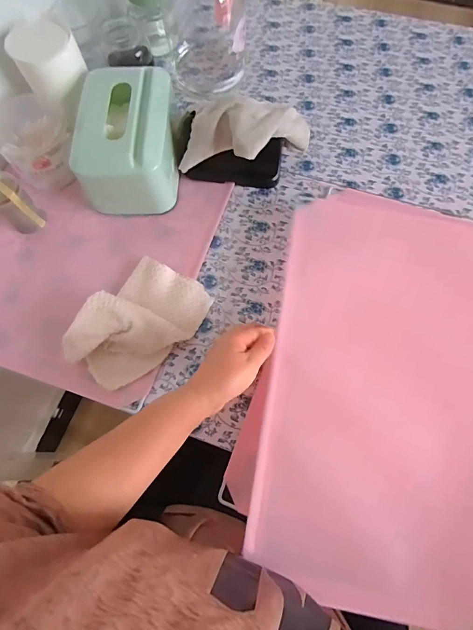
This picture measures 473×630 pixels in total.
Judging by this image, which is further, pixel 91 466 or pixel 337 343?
pixel 337 343

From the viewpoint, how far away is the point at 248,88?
0.613 m

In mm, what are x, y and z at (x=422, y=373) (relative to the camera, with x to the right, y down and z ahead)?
(228, 71, 446)

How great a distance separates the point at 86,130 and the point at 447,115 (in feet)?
1.777

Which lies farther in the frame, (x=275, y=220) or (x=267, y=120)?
(x=275, y=220)

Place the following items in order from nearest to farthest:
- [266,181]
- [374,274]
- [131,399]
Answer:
[131,399] → [374,274] → [266,181]

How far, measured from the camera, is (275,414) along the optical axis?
0.384 metres

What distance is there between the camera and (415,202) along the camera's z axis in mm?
522

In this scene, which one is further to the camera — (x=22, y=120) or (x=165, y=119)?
(x=22, y=120)

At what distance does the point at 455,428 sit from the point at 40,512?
42.8cm

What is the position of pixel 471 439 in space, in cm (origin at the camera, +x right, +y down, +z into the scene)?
(26.9, 14.3, 41.6)

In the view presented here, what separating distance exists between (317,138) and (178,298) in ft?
1.110

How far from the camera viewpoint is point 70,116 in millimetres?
506

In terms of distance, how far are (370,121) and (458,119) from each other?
0.135m

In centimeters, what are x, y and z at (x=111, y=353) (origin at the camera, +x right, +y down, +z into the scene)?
(-15.2, 4.7, 44.3)

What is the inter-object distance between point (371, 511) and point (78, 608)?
30.8 cm

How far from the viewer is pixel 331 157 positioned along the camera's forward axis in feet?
1.814

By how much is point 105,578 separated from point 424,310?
0.442 metres

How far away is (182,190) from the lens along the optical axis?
21.08 inches

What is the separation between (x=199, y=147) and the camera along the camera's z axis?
19.51 inches

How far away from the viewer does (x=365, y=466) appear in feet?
1.310

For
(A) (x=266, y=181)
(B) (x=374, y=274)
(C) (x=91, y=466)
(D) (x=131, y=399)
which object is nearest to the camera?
(C) (x=91, y=466)

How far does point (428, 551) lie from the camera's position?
36.9cm
